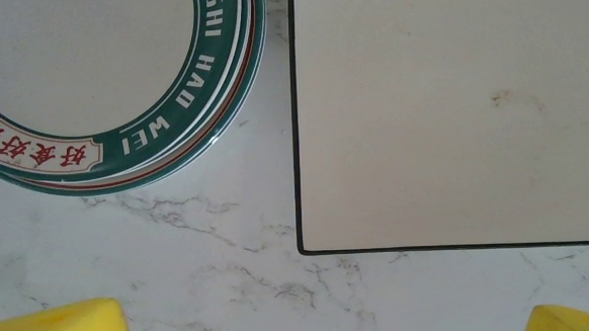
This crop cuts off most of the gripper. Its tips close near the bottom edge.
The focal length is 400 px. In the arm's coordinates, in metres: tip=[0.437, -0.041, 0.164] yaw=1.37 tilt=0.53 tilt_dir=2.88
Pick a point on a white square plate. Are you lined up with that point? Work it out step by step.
White square plate: pixel (466, 100)
Going straight down, the gripper lands at: (320, 252)
Gap right in the picture ≈ 0.090 m
Gap up in the picture ≈ 0.093 m
Picture right, in the arm's axes = (cos(yaw), sin(yaw)) = (cos(1.37), sin(1.37)) = (0.199, 0.980)
Picture up, in the arm's axes = (-sin(yaw), cos(yaw)) = (-0.980, 0.199)
Move = gap right · picture right + gap up · picture up = 0.090 · (0.199, 0.980) + 0.093 · (-0.980, 0.199) = (-0.073, 0.107) m
New position = tip + move = (0.437, -0.041) + (-0.073, 0.107) = (0.364, 0.066) m
Distance to move = √((-0.073)² + 0.107²) = 0.130 m
Lined up (within 0.02 m)? 0.130 ≥ 0.02, so no
